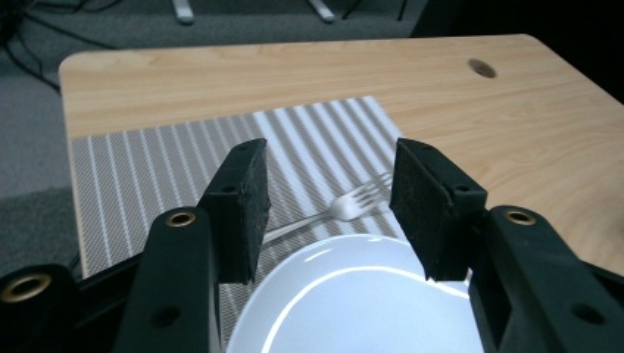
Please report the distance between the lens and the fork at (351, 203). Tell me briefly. Approximately 26.9 cm.
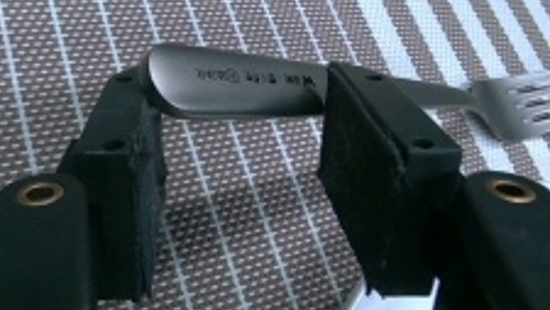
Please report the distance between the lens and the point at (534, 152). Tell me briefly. Approximately 19.5 cm.
